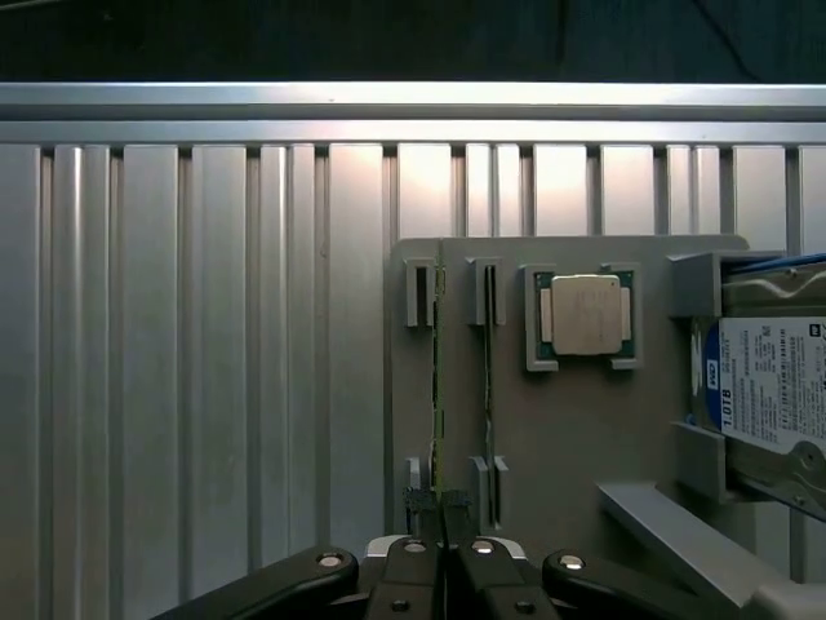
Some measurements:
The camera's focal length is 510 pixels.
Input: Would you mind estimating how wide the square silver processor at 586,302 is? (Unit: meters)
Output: 0.038 m or so.
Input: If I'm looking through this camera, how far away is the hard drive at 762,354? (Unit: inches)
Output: The camera is 9.0 in from the hard drive at 762,354.
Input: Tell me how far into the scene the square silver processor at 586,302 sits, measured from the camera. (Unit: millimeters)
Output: The camera is 275 mm from the square silver processor at 586,302.
